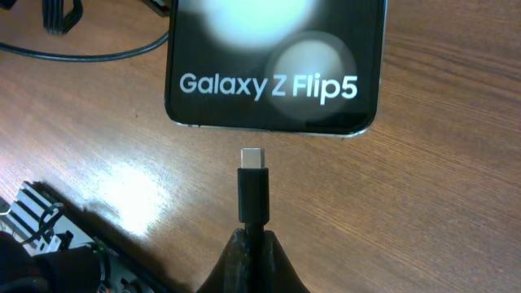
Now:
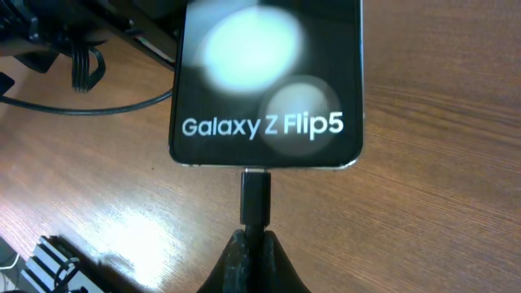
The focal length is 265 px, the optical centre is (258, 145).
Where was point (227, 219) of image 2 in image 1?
[213, 170]
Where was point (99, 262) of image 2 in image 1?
[84, 208]
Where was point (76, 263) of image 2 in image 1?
[60, 208]
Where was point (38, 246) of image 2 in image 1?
[22, 191]
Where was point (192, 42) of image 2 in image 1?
moved
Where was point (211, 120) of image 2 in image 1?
moved
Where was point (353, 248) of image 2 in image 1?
[338, 201]
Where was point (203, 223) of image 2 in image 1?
[189, 173]
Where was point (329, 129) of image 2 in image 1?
moved
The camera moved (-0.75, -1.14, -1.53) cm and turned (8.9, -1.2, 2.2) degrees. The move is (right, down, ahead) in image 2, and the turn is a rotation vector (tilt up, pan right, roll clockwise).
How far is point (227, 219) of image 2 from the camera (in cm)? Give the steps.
In image 1: (213, 170)
Lens distortion: small
Corrected for the turn = (213, 170) rotated by (-8.9, 1.2, -2.2) degrees = (219, 214)
Parallax in x = 219 - 227 = -8 px, too small to triangulate
Depth ≈ 32.7 cm
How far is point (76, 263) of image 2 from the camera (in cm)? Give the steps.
In image 1: (60, 208)
Lens distortion: small
Corrected for the turn = (60, 208) rotated by (-8.9, 1.2, -2.2) degrees = (62, 260)
Parallax in x = 62 - 76 = -14 px
Pixels from centre = 62 - 258 = -196 px
Depth = (focal length * move right - pixels from centre * move ahead) / parallax = (265 * (-0.75) - (-196) * (-1.53)) / (-14) = (-198.75 - 299.88) / (-14) = -498.63 / (-14) = 35.6 cm
